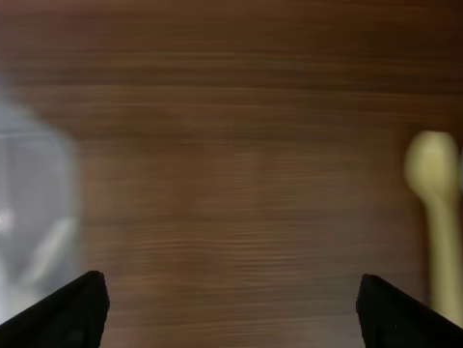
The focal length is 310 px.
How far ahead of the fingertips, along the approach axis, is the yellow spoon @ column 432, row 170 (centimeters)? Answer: Estimated 15 cm.
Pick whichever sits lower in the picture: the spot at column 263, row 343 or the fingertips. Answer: In the picture, the spot at column 263, row 343 appears lower than the fingertips.
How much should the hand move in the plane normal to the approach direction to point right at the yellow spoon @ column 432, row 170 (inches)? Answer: Move 6 in right and 1 in down.
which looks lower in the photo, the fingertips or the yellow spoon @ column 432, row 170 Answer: The fingertips are lower in the photo.
